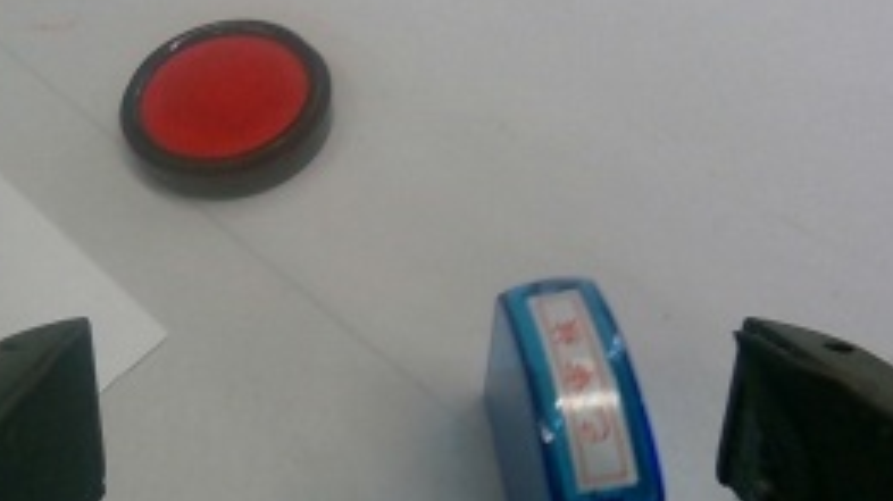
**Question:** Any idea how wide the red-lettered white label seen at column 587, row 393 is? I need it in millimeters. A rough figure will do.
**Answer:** 11 mm

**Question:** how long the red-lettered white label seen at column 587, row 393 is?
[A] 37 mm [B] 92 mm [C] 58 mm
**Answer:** A

